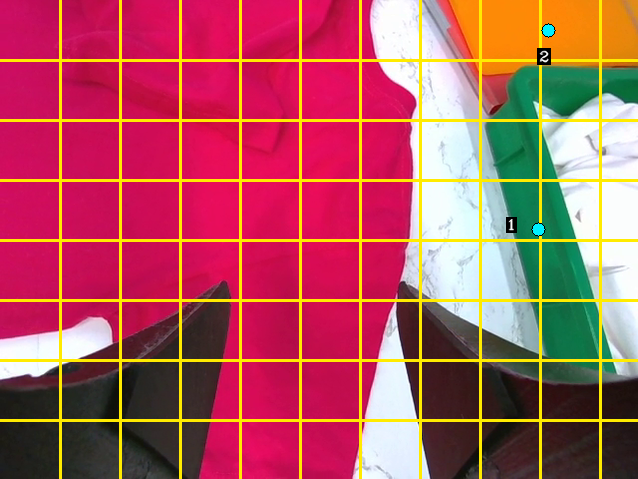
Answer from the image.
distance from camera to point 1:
30.1 centimetres.
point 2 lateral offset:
Right 23.5 centimetres.
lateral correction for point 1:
Right.
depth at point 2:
38.3 centimetres.
